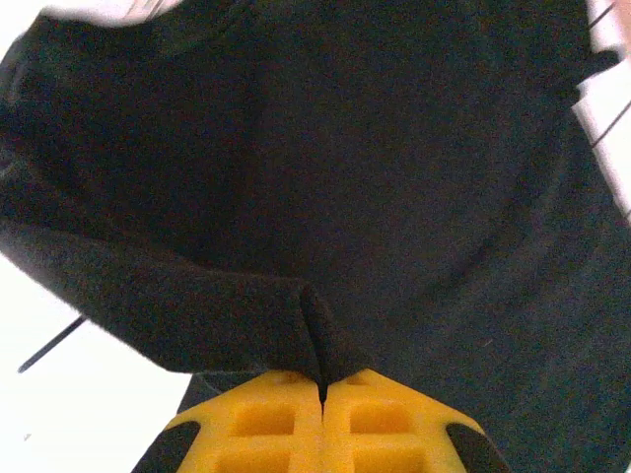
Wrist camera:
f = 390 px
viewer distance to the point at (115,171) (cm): 22
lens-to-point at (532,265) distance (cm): 37
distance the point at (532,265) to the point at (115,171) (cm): 36
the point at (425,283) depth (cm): 32
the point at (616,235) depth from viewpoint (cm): 42
